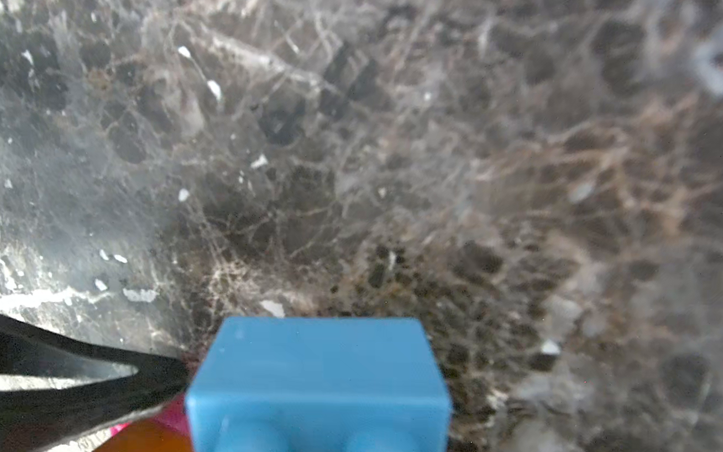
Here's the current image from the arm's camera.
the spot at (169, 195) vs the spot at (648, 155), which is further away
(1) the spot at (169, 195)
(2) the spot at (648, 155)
1
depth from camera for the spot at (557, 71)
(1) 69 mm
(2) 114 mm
1
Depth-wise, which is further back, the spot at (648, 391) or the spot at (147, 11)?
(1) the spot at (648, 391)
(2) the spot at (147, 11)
2
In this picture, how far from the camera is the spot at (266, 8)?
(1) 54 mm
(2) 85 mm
2
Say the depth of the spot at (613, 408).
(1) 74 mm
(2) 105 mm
1
